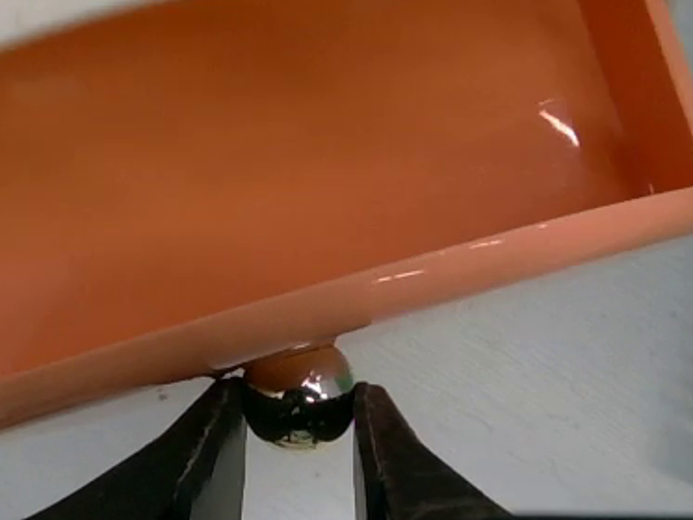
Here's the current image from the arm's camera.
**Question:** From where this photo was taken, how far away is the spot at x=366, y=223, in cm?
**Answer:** 16.5 cm, roughly.

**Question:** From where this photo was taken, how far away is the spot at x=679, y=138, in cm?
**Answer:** 15.9 cm, roughly.

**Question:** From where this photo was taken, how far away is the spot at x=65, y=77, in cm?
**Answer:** 16.5 cm, roughly.

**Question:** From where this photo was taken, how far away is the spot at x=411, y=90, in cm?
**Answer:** 16.9 cm, roughly.

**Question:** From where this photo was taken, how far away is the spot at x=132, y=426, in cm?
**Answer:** 34.2 cm, roughly.

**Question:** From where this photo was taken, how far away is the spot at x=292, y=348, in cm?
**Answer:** 13.4 cm, roughly.

